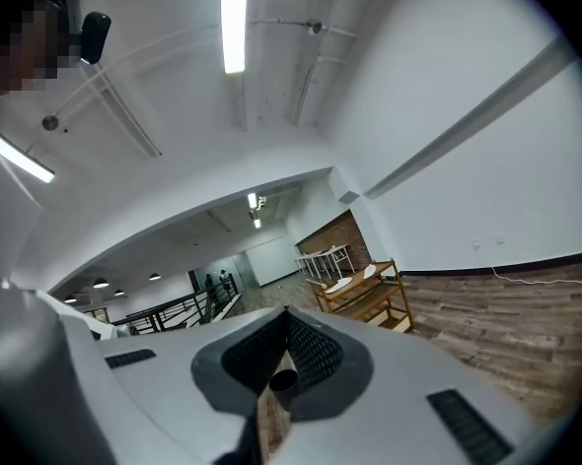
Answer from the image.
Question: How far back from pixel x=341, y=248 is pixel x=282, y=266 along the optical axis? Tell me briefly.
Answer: It's 9.3 feet farther away.

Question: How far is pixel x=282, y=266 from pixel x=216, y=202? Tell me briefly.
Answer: approx 16.1 feet

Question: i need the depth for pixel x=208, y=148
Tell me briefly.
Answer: Close to 6.7 feet.

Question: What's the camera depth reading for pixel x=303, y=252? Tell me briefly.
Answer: Around 22.2 feet.

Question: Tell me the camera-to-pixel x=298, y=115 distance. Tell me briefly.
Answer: Somewhere near 7.2 feet.

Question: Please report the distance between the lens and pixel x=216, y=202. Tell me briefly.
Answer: Its depth is about 6.6 feet.

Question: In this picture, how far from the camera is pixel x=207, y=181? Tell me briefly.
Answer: I'd estimate 6.4 feet.

